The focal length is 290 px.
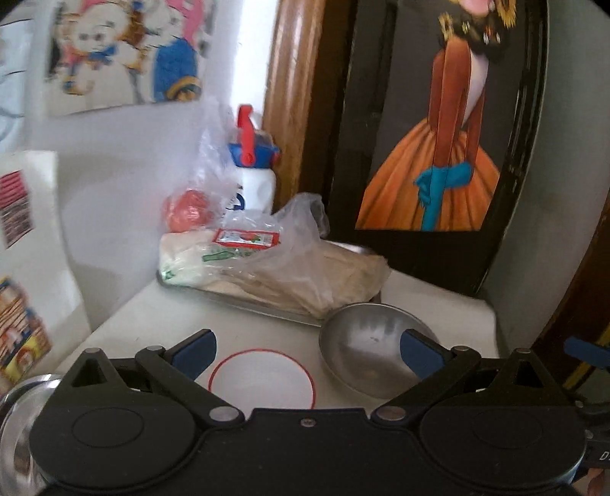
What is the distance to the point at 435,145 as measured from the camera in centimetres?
72.4

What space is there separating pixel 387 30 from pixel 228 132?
50.3cm

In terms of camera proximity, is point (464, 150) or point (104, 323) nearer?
point (104, 323)

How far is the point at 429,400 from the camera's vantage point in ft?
0.21

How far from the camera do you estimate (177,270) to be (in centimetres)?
32.0

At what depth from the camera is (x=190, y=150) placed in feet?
1.22

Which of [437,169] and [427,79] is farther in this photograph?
[437,169]

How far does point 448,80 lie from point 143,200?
0.81m

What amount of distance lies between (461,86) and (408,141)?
0.895 ft

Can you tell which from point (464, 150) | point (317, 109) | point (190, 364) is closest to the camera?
point (190, 364)

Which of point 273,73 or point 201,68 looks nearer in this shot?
point 201,68

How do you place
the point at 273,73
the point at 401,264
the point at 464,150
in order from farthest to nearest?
the point at 401,264 → the point at 464,150 → the point at 273,73

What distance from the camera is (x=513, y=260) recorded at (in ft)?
3.79

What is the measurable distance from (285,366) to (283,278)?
0.11 metres

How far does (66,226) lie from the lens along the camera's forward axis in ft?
0.69

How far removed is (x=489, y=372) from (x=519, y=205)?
156.7 centimetres

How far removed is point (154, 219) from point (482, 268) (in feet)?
4.57

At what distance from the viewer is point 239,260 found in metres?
0.33

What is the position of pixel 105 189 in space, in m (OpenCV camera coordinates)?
(-0.225, -0.082, 0.252)

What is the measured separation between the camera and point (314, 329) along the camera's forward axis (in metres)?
0.33

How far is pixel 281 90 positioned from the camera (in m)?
0.40

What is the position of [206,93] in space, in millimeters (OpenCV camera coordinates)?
(-154, -261, 361)

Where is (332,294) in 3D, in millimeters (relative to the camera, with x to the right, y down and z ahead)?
(29, 36, 327)
